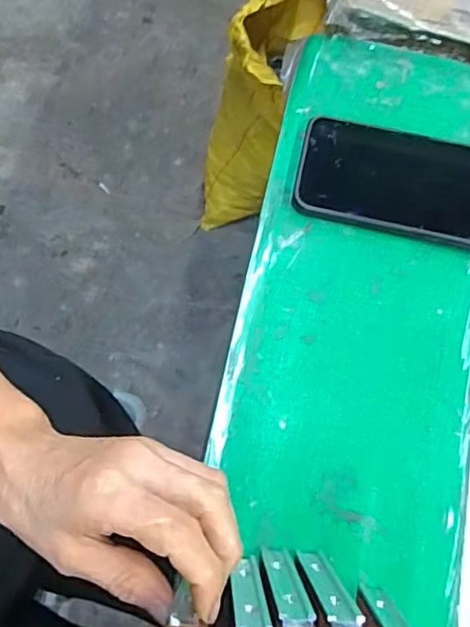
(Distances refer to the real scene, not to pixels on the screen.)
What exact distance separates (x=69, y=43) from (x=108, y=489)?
1260 millimetres

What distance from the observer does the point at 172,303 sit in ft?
3.475

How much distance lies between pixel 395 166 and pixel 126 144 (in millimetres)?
897

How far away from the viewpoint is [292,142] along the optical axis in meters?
0.398

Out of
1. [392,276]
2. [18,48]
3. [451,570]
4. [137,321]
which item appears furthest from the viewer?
[18,48]

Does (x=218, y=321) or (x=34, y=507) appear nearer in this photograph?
(x=34, y=507)

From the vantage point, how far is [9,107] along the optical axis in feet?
3.870

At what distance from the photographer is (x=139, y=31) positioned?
1270 mm

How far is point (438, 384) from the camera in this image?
1.159 ft

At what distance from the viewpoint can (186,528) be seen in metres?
0.235

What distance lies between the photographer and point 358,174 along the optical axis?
0.385 m

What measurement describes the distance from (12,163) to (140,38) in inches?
16.59

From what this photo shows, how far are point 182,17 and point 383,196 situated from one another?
1192mm

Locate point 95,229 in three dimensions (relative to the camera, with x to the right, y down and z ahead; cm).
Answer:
(-27.3, -16.4, 109.9)

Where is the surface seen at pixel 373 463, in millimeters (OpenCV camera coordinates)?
(80, 87, 341)

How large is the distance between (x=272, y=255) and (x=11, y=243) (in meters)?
0.857

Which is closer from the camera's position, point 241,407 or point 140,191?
point 241,407

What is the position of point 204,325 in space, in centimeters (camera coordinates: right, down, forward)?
(-5.6, 2.1, 105.2)

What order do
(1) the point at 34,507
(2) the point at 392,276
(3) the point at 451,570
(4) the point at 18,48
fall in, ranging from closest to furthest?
(1) the point at 34,507 < (3) the point at 451,570 < (2) the point at 392,276 < (4) the point at 18,48

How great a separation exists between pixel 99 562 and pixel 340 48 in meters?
0.385

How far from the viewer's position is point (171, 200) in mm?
1135

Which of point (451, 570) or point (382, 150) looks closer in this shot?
point (451, 570)

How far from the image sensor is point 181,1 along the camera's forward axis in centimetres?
134.9
